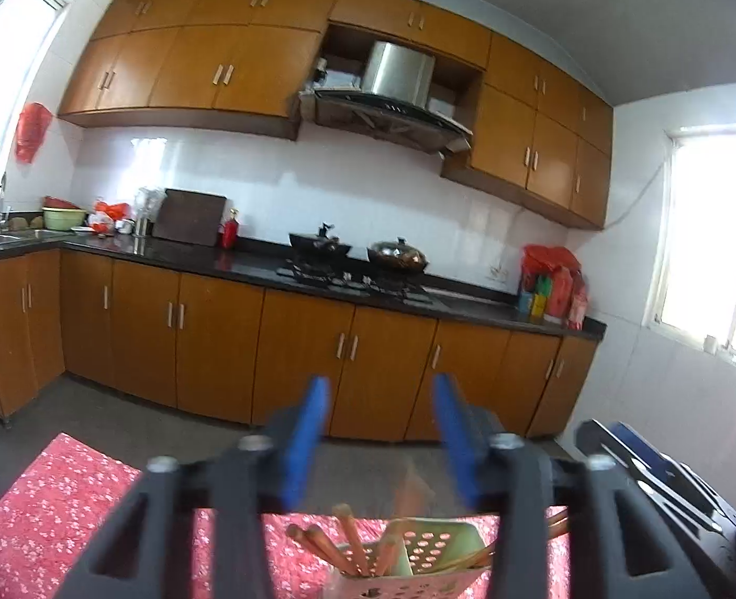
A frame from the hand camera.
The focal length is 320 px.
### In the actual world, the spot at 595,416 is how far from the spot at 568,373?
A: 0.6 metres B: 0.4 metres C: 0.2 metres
B

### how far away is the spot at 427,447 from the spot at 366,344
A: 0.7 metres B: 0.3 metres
A

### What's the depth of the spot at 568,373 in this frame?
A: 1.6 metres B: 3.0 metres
A

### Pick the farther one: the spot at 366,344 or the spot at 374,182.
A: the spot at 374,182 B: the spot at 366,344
A

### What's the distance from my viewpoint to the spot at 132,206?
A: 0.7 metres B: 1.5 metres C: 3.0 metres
B

